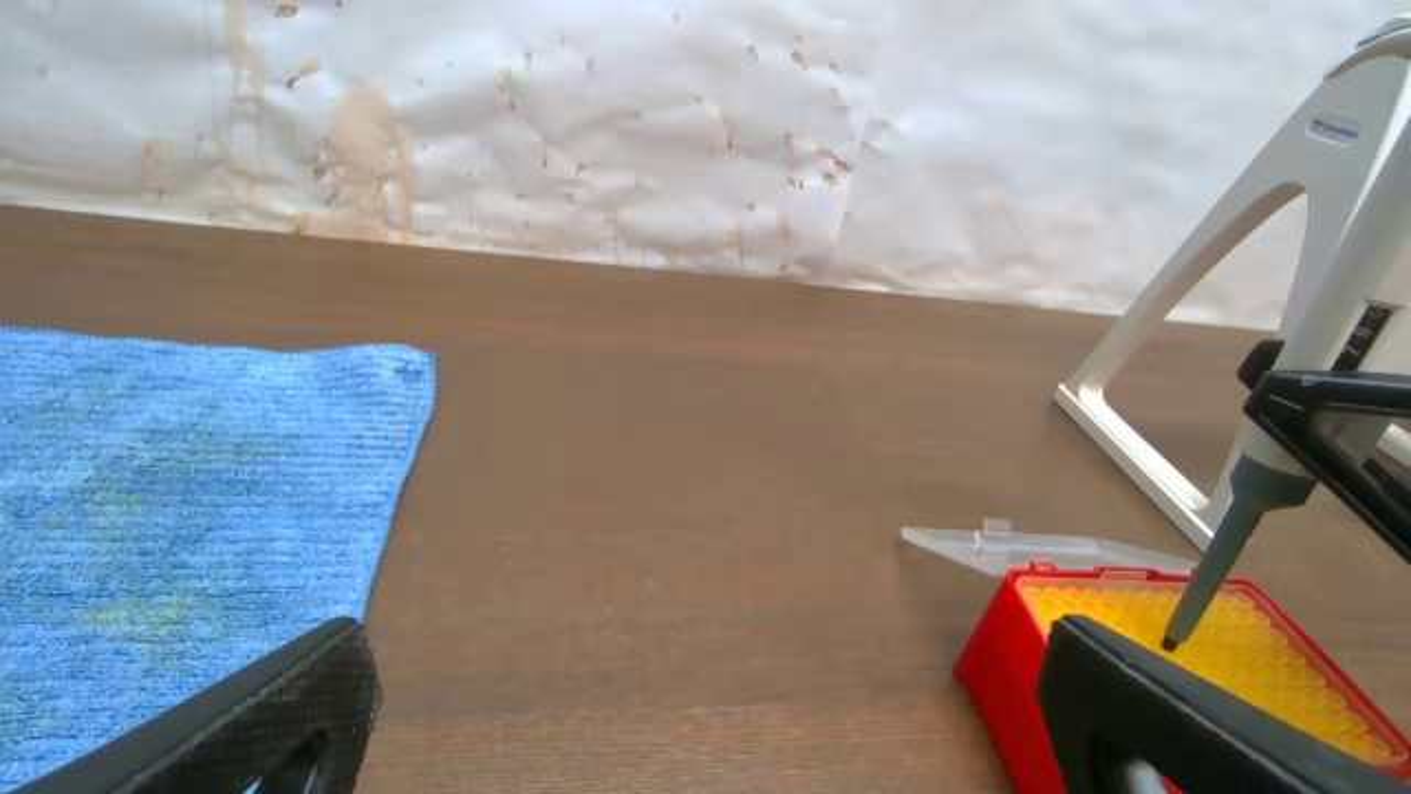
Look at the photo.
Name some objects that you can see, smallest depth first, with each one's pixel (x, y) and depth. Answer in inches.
1. gray pipette: [1257, 488], 8.8 in
2. red pipette tip box: [1244, 645], 11.0 in
3. blue cloth: [173, 517], 12.0 in
4. white pipette stand: [1334, 148], 14.1 in

